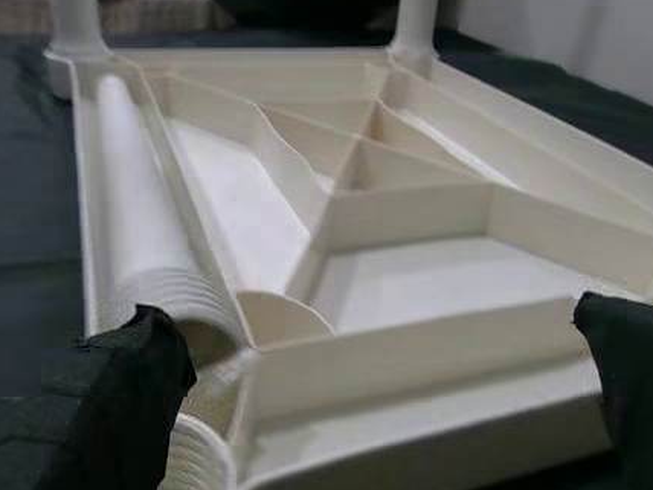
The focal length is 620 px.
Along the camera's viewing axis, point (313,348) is 7.8 inches out.
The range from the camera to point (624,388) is 3.5 inches.
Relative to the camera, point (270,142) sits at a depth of 15.7 inches.
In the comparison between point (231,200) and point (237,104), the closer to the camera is point (231,200).
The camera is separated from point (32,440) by 2.5 inches.
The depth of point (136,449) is 3.2 inches.
